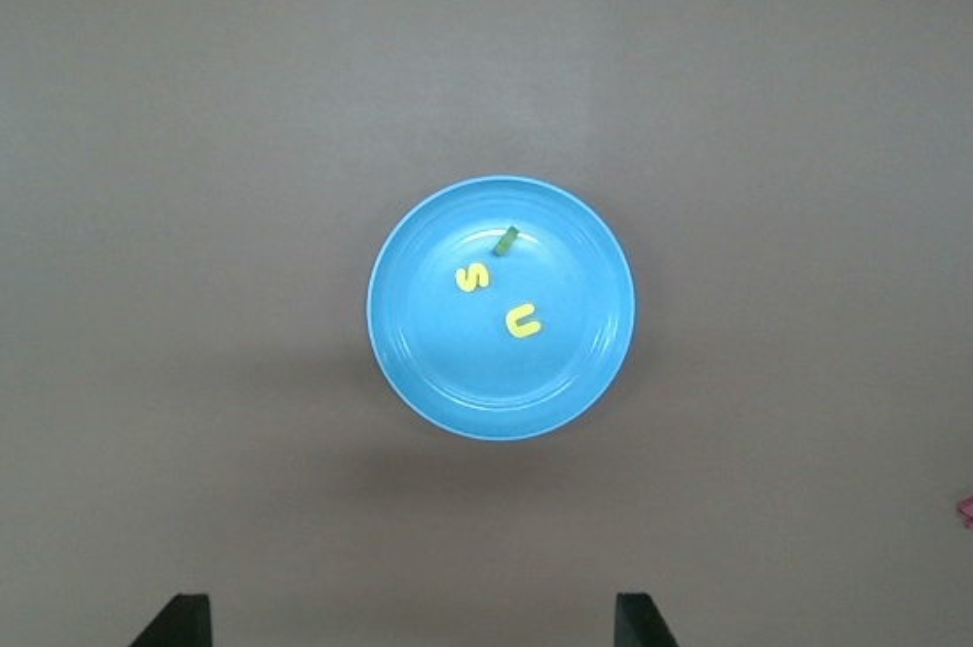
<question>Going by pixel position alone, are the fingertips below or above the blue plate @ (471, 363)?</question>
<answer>below</answer>
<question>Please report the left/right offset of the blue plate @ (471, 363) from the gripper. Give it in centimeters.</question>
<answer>2.0 cm to the right</answer>
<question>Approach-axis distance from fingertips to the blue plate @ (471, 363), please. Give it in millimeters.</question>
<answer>roughly 369 mm</answer>
